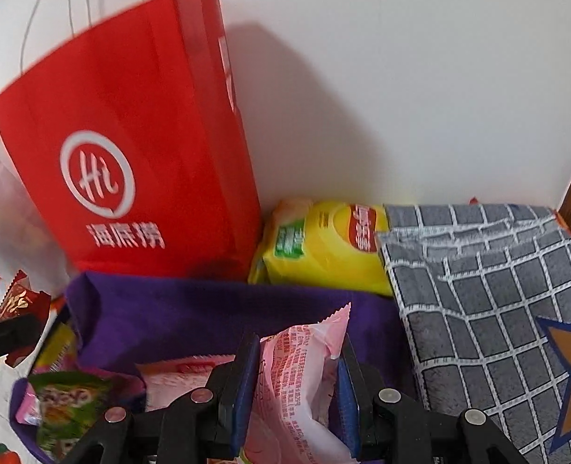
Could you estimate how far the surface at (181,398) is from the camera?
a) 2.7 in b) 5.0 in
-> a
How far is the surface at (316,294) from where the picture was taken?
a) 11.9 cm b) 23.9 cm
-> b
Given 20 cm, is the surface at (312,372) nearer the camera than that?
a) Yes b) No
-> a
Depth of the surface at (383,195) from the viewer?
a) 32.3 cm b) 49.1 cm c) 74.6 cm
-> a
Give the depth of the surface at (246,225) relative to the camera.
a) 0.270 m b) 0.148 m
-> a
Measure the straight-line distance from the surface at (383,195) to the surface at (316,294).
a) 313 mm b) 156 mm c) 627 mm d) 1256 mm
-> b
